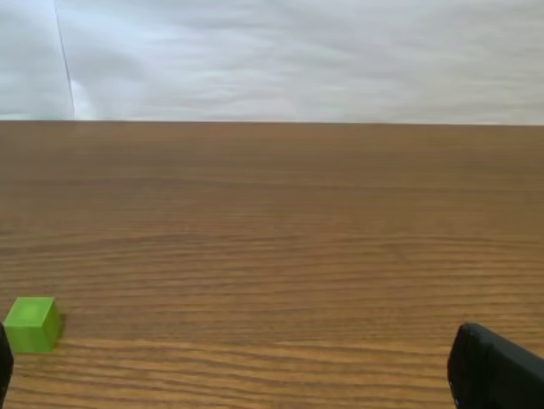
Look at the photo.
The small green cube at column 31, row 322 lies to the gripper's left.
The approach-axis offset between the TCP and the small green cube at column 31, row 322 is 14.4 centimeters.
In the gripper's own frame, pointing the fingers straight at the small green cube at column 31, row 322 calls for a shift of 12.8 centimeters left and 12.7 centimeters down.
